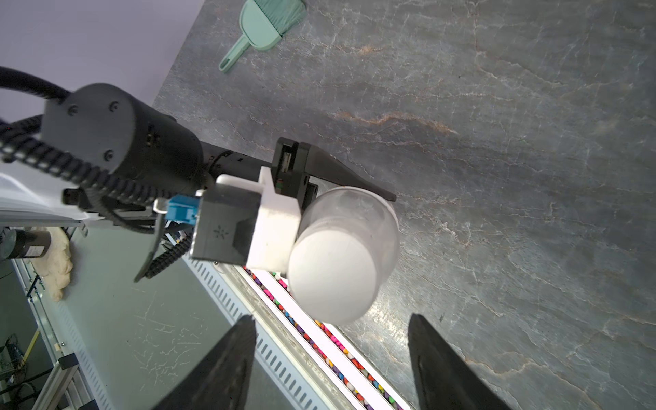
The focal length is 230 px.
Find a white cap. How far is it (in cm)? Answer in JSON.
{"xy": [331, 274], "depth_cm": 9.3}
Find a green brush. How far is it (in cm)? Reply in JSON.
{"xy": [267, 17], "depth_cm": 42.8}
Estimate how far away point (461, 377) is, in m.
0.063
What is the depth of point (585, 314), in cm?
24.2
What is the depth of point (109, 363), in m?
0.492
